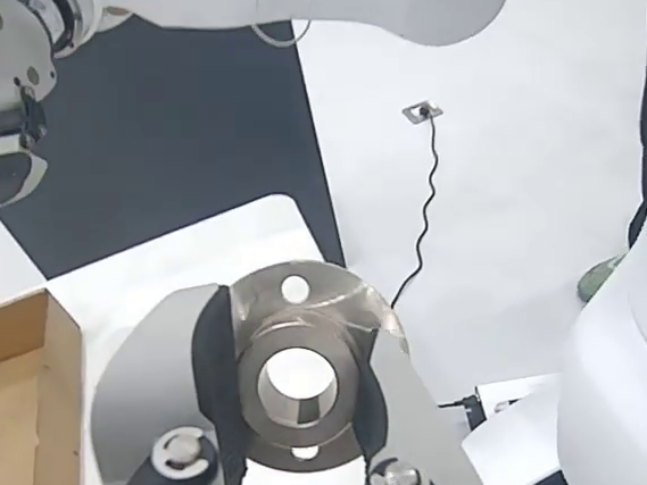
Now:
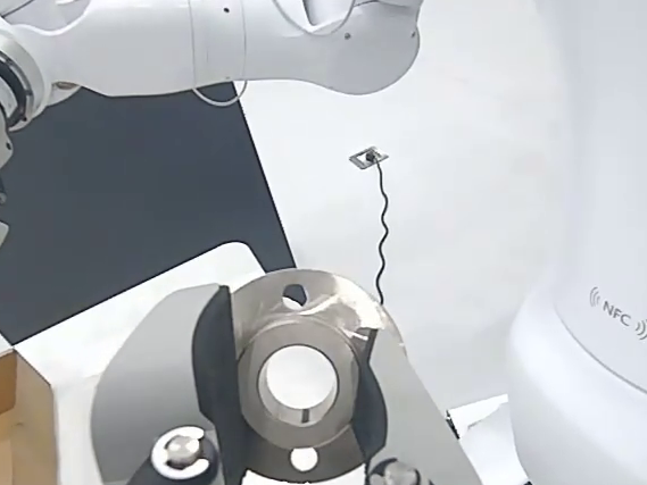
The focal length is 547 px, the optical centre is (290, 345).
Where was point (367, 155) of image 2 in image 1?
[421, 108]
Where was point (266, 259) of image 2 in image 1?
[310, 214]
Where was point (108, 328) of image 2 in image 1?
[143, 274]
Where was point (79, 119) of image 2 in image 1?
[128, 49]
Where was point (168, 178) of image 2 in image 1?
[214, 118]
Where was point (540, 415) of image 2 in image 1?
[595, 422]
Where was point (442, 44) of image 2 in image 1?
out of view
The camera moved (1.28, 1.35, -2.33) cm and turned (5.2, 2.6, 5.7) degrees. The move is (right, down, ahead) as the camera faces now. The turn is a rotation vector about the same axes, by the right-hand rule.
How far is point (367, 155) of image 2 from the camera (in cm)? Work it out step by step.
Match in image 1: (421, 108)
Lens distortion: small
With the camera's turn undone = (421, 108) rotated by (-5.2, -2.6, -5.7) degrees = (370, 157)
Parallax in x = 370 - 367 = 3 px, too small to triangulate
Depth: about 213.6 cm
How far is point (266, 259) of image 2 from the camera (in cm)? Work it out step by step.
Match in image 1: (310, 214)
Lens distortion: small
With the camera's turn undone = (310, 214) rotated by (-5.2, -2.6, -5.7) degrees = (275, 265)
Parallax in x = 275 - 266 = 9 px, too small to triangulate
Depth: about 145.3 cm
